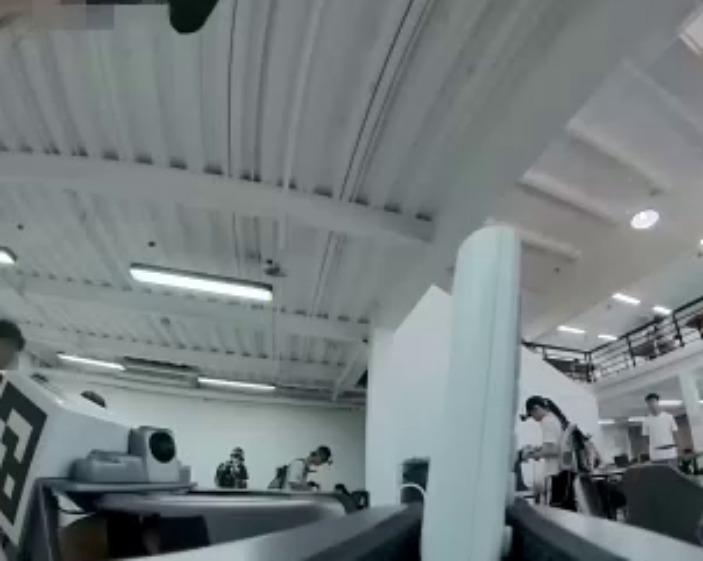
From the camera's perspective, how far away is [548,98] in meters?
1.430

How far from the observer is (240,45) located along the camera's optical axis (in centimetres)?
162.8

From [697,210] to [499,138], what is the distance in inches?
227.36

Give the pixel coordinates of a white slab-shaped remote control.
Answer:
[462,503]

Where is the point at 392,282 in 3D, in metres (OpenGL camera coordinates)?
(0.362, -0.018, -3.214)

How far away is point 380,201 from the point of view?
8.043ft

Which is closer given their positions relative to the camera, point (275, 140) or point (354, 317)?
point (275, 140)

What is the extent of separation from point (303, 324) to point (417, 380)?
1.421m

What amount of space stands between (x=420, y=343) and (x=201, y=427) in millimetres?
3456

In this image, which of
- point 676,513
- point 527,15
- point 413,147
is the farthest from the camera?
point 413,147

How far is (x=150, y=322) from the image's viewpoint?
447.6 cm

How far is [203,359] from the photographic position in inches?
197.00

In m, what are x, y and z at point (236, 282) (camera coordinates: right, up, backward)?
(-0.904, -0.008, -2.865)

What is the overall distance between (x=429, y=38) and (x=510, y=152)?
0.704 metres

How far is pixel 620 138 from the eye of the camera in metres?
4.437

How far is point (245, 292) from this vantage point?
9.617 ft

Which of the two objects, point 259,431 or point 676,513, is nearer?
point 676,513

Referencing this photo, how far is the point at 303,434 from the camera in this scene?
5.181 m
